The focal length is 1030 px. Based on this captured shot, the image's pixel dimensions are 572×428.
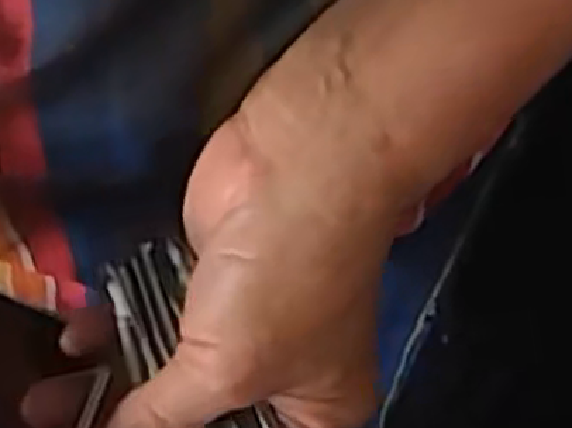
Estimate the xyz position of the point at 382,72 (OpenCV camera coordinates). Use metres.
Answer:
(0.025, -0.037, 0.275)

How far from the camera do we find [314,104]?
27.8 centimetres

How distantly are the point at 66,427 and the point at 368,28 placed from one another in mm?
156

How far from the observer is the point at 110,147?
1.058 feet

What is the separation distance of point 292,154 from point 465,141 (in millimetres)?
46

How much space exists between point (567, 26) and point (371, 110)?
0.058 metres

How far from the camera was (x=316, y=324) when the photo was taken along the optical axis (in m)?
0.278

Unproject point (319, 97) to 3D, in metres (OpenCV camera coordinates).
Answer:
(0.009, -0.031, 0.278)

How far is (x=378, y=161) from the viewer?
0.268 metres

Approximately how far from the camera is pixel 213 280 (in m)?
0.281

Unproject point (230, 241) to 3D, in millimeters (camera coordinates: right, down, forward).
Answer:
(-15, 8, 278)

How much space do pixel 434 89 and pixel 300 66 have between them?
38 millimetres

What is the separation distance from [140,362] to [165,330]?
0.044 ft

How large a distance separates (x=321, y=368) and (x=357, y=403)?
0.023 meters

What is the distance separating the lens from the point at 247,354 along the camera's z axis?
0.278 metres

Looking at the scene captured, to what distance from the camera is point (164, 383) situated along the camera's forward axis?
0.295m

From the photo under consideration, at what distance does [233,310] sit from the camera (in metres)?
0.275

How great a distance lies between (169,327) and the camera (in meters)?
0.330
